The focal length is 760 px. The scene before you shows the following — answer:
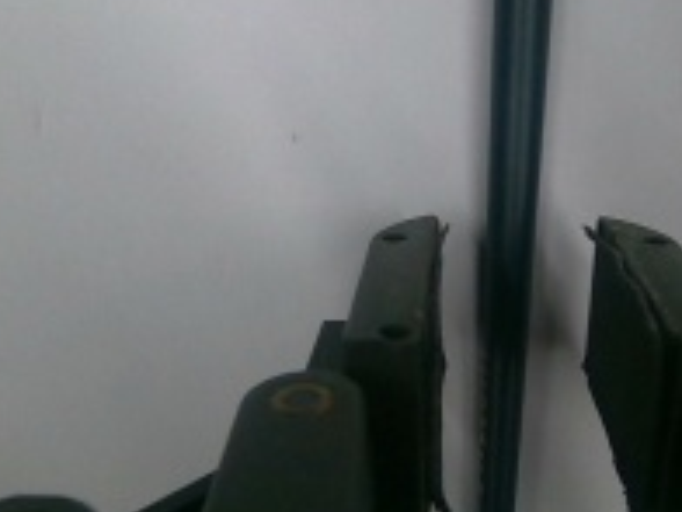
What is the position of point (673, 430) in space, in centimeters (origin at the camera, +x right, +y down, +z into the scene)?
(3.1, 1.6, 6.7)

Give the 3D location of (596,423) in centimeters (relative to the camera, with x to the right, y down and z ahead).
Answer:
(4.0, 2.6, 11.3)

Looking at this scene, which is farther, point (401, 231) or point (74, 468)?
point (74, 468)

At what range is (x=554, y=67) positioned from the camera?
0.348ft

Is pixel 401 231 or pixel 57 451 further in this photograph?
pixel 57 451

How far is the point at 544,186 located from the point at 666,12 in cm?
3.0

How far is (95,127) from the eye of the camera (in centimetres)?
11.5

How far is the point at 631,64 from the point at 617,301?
0.042m

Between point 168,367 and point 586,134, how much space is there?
0.071m

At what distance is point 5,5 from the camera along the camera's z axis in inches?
4.47

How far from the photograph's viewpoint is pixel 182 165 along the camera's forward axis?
0.114 m

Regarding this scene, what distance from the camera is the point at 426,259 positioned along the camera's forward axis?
8.6cm

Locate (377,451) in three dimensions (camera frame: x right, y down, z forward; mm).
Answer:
(4, 19, 74)

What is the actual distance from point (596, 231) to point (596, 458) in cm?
3.8

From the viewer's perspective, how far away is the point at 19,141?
11.6 centimetres

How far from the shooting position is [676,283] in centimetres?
7.5

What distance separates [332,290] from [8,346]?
0.049m

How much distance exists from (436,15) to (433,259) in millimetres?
40

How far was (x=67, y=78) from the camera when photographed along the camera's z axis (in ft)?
0.374

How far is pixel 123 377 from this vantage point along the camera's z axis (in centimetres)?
12.0
